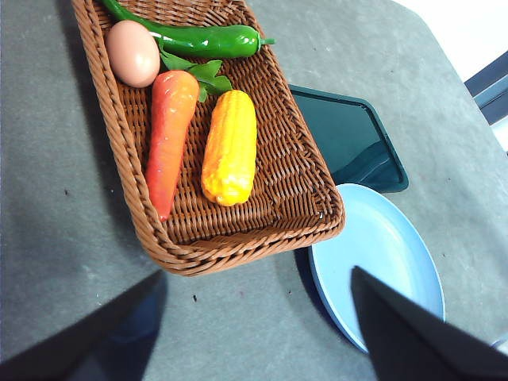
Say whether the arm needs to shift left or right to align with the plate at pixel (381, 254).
right

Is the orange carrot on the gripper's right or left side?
left

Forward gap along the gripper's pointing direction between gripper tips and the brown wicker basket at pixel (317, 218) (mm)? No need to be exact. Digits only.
198

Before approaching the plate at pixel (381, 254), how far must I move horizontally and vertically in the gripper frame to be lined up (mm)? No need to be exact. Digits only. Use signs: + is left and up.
(-149, -160)

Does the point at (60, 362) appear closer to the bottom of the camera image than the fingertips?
yes

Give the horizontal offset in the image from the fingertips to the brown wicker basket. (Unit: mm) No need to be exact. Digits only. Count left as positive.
-52

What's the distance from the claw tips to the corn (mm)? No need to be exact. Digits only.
197

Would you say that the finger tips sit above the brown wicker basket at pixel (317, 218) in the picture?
no

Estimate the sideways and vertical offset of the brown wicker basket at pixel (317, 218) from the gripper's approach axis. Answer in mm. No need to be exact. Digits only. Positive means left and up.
(-52, -70)

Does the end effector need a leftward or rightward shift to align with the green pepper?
left

